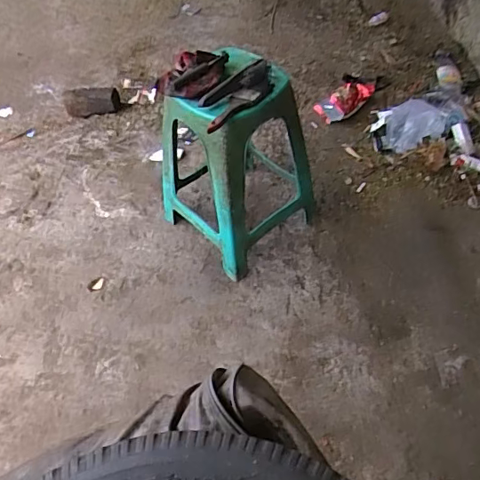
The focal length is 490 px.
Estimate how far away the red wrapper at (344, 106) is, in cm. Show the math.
Endpoints: (323, 119), (373, 83)
Actual span ≈ 21.7 cm
Apparent span = √((373 − 323)² + (119 − 83)²) = 62 px
Depth = focal length × actual span ÷ apparent span = 490 × 21.7 ÷ 62 = 171.5 cm
